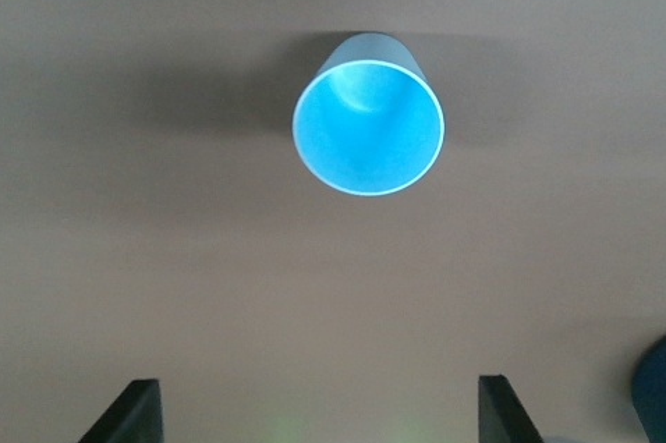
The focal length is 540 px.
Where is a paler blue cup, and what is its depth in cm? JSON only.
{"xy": [368, 121], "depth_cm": 35.8}
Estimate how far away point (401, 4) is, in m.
0.323
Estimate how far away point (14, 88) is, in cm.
36.6
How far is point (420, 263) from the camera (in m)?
0.427
